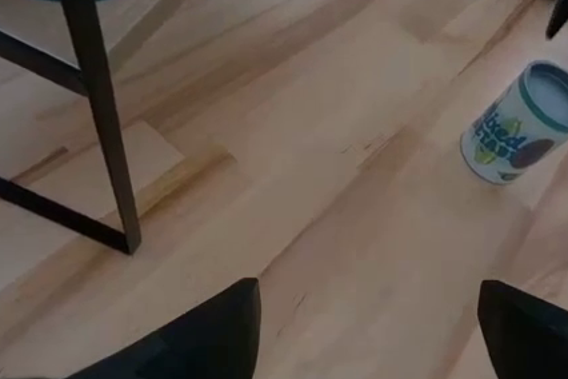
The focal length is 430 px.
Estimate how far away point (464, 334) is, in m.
0.309
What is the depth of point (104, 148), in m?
0.167
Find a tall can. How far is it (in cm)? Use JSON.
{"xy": [543, 110], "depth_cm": 31.1}
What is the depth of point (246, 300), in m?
0.090
